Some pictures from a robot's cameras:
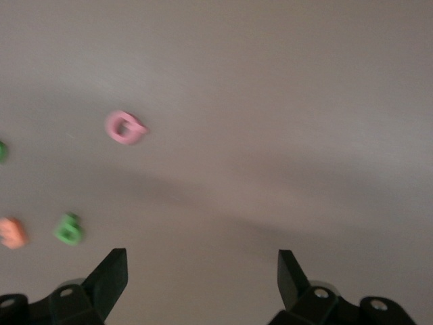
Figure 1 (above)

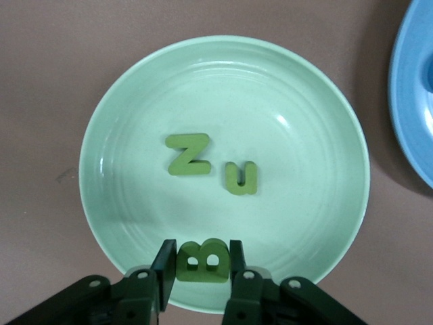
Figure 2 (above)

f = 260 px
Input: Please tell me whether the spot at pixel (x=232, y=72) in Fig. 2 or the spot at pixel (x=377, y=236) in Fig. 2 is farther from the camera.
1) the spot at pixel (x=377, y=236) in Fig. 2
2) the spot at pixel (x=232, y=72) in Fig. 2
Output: 1
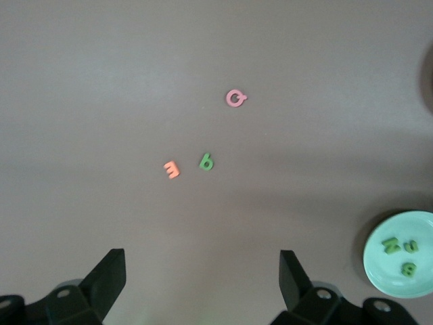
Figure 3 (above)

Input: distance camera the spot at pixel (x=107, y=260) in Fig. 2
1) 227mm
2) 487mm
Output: 1
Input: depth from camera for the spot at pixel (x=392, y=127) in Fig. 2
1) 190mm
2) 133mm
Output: 1
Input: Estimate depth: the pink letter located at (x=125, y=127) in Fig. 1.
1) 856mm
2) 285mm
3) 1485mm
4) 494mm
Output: 2
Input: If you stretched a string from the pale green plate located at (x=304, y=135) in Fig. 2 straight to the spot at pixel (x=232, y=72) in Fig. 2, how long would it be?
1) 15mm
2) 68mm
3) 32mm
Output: 2
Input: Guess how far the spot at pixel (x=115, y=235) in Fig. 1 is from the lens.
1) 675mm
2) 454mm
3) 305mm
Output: 3
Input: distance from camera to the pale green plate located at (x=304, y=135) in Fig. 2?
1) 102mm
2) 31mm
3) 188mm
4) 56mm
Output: 3
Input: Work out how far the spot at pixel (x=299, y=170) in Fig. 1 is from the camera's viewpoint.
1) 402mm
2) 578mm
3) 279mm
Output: 3
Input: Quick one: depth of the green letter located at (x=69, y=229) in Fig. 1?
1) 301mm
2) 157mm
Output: 1
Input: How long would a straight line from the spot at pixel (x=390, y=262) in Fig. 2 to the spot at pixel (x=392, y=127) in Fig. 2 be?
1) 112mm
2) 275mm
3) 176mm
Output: 1
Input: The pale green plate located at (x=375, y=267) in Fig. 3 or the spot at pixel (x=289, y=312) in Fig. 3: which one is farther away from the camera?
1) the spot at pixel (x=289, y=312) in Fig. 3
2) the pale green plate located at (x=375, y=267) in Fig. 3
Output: 2
